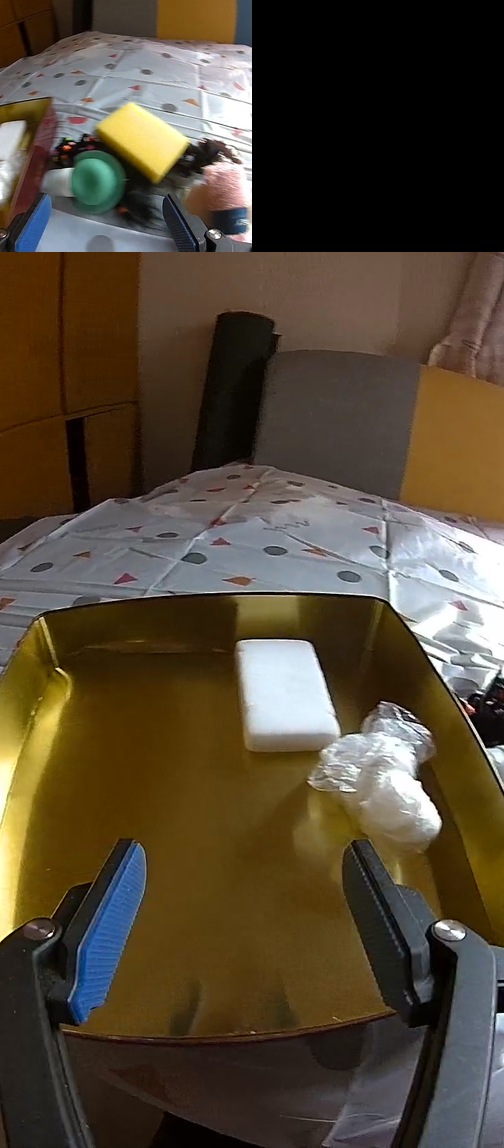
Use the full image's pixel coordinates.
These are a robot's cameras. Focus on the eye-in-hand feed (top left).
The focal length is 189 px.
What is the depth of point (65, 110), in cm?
36.7
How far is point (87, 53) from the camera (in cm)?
57.3
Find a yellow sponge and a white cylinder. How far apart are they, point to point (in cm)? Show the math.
Yellow sponge: at (141, 141), depth ≈ 21.8 cm
White cylinder: at (57, 182), depth ≈ 21.5 cm
Difference in the image plane ≈ 11.0 cm
Depth difference = 21.8 − 21.5 = 0.3 cm
Total distance = √(difference in the image plane² + depth difference²) = √(11.0² + 0.3²) = 11.0 cm
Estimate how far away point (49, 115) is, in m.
0.290
